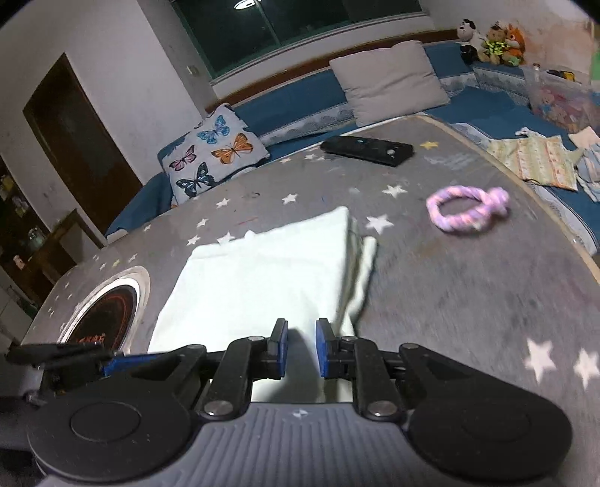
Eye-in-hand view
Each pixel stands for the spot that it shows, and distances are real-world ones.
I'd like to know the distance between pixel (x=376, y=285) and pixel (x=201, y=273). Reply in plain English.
Roughly 0.161 m in a straight line.
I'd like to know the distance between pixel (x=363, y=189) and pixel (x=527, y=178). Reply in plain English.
Roughly 0.690 m in a straight line.
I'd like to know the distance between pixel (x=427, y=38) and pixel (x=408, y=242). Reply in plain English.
Roughly 2.287 m in a straight line.
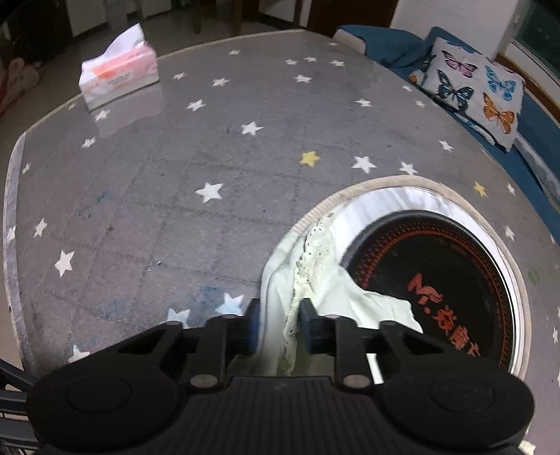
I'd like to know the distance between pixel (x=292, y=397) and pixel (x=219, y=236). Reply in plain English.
Roughly 0.172 m in a straight line.
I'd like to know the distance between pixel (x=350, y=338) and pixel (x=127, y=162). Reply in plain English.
Roughly 0.275 m in a straight line.
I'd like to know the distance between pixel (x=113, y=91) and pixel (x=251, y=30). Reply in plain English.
Roughly 2.693 m in a straight line.
